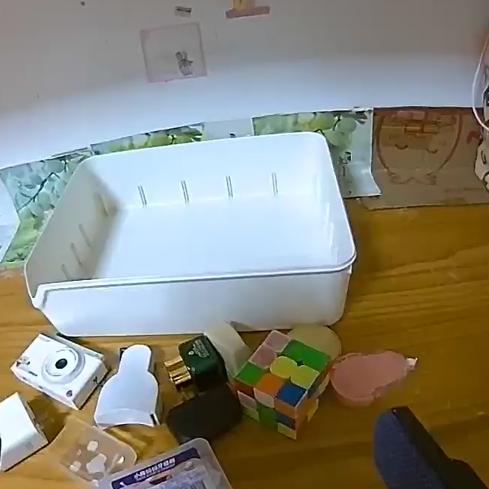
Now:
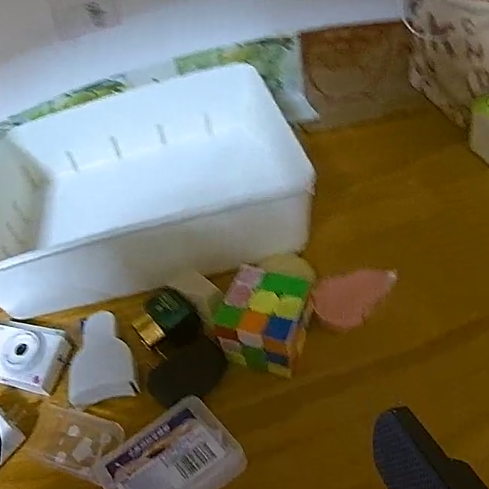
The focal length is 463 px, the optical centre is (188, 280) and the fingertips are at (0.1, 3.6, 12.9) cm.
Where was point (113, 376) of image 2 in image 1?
[137, 405]
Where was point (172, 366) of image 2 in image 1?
[191, 408]
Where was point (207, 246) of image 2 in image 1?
[246, 304]
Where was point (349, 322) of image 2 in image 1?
[361, 399]
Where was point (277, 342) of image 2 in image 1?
[287, 406]
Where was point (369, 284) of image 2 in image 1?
[388, 366]
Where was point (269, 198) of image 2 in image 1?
[310, 270]
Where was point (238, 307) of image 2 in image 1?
[260, 367]
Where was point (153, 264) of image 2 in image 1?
[195, 311]
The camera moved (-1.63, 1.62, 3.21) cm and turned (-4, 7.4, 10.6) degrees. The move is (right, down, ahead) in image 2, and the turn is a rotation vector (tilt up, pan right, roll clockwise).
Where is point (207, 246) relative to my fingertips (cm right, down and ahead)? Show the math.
Same point in image 1: (246, 304)
Lens distortion: small
Corrected for the turn = (246, 304) rotated by (4, -7.4, -10.6) degrees = (187, 266)
Parallax in x = 187 − 207 = -20 px
Pixels from centre = 187 − 188 = -1 px
Depth = (focal length × move right − pixels from centre × move ahead) ÷ parallax = (463 × (-1.63) − (-1) × 3.21) ÷ (-20) = (-754.69 − (-3.21)) ÷ (-20) = -751.48 ÷ (-20) = 37.6 cm
Right of the camera = (x − centre x) × depth ÷ focal length = (207 − 188) × 37.6 ÷ 463 = 1.5 cm
Down from the camera = (y − centre y) × depth ÷ focal length = (246 − 280) × 37.6 ÷ 463 = -2.8 cm
Offset = (right, down, depth) − fingertips = (1.5, -2.8, 37.6) − (0.1, 3.6, 12.9) = (1.4, -6.4, 24.7) cm
Is that point where the fingertips would close? no
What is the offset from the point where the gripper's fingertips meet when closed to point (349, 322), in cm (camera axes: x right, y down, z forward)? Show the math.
Same point in image 1: (361, 399)
Lens distortion: too large to triangulate
Depth by eye ≈ 33.1 cm
Right of the camera ≈ 12.1 cm
Down from the camera ≈ 3.1 cm
Offset = (right, down, depth) − fingertips = (12.1, 3.1, 33.1) − (0.1, 3.6, 12.9) = (12.0, -0.5, 20.2) cm
Is that point where the fingertips would close? no
